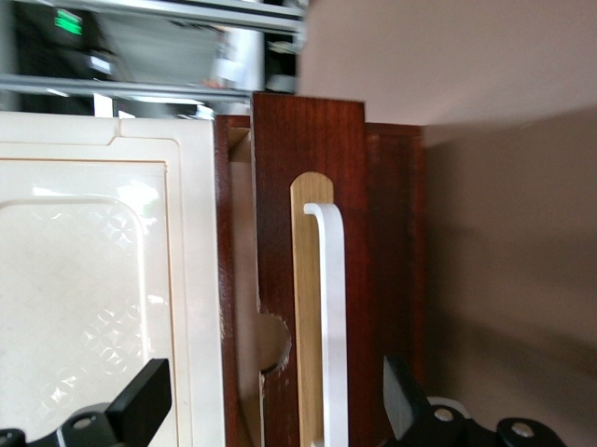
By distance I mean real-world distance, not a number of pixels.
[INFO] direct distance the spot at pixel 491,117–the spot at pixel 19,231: 15 inches
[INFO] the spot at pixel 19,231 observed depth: 11 inches
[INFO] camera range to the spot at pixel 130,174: 12 inches
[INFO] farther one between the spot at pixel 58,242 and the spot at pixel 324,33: the spot at pixel 324,33
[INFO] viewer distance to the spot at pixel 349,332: 13 inches
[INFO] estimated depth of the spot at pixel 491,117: 11 inches
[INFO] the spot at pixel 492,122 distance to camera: 11 inches
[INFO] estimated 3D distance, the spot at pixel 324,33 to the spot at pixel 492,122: 16 inches
